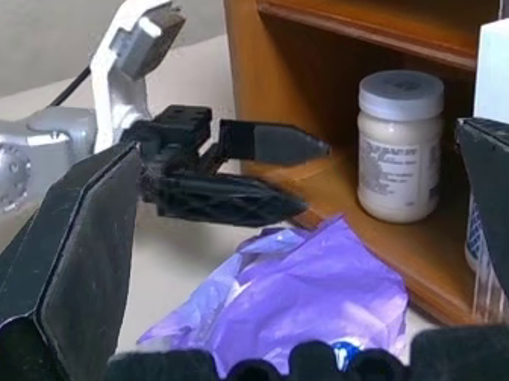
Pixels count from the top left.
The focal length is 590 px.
[request] Estimate, in the real 3D scene, the distance from the soft purple wrap at pixel [296, 286] to the white bottle at pixel [400, 121].
[reply] 16.0 cm
[request] Guess how far the white bottle at pixel [400, 121] is from the lens.
[reply] 39.4 cm
[request] If you measured the white bottle at pixel [400, 121] with a tape, what would you get along its longest side?
[reply] 10.6 cm
[request] open gripper how much for the white bottle at pixel [400, 121]?
[reply] 5.4 cm
[request] How far does the camera sit from the soft purple wrap?
[reply] 28.1 cm
